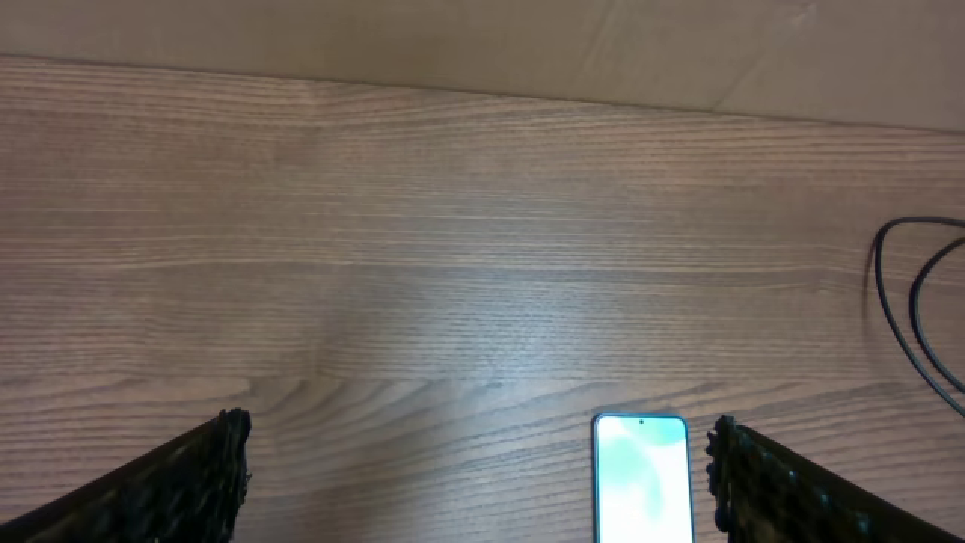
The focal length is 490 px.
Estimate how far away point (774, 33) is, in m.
0.38
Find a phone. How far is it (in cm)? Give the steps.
Position in the image: (641, 453)
Edge pixels: (594, 479), (689, 477)
Span in pixels = √((689 − 594)² + (479 − 477)²) = 95 px
Physical span ≈ 7.6 cm
Distance = focal length × physical span ÷ span in pixels = 490 × 7.6 ÷ 95 = 39.2 cm
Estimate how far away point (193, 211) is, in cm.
38.6
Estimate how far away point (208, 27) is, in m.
0.37
